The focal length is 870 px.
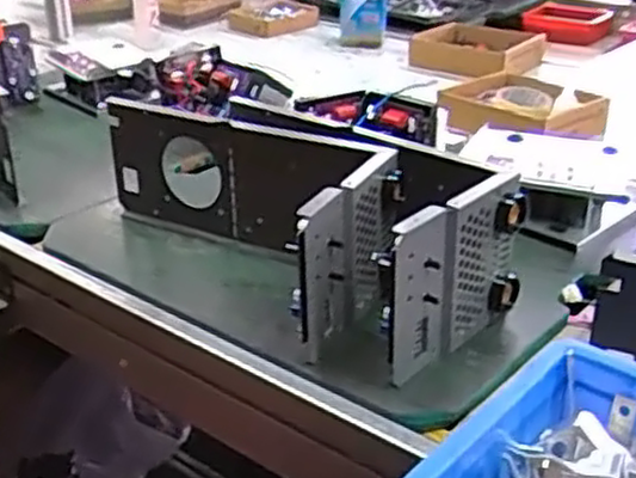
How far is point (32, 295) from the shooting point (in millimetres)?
1024

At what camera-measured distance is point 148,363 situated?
906 mm

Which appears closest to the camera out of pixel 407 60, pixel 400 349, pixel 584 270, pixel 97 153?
pixel 400 349

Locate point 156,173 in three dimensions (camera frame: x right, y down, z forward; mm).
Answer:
(-193, -78, 1045)

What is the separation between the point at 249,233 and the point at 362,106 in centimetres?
25.0

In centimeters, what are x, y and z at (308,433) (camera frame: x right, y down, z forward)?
(-0.8, 17.2, 77.5)

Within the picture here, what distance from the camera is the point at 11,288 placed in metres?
1.04

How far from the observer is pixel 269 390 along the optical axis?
2.600ft

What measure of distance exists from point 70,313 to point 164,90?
509 mm

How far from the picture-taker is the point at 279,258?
0.98m

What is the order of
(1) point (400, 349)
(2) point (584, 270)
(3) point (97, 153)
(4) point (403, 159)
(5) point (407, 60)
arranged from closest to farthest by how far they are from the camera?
1. (1) point (400, 349)
2. (4) point (403, 159)
3. (2) point (584, 270)
4. (3) point (97, 153)
5. (5) point (407, 60)

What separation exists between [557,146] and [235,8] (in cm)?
108.1

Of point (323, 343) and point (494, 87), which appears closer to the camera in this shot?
point (323, 343)

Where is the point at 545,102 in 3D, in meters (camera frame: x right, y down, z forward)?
(0.353, -0.212, 1.353)

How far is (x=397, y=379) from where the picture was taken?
0.77m

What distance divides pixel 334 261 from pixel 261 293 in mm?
156

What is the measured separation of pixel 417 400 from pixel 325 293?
0.13 metres

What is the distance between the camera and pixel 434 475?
0.46 meters

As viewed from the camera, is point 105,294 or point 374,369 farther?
point 105,294

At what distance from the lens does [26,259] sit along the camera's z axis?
1.01 m

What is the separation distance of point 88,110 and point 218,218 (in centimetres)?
54.7

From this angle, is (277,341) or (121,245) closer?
(277,341)

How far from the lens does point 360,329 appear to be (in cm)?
86.0
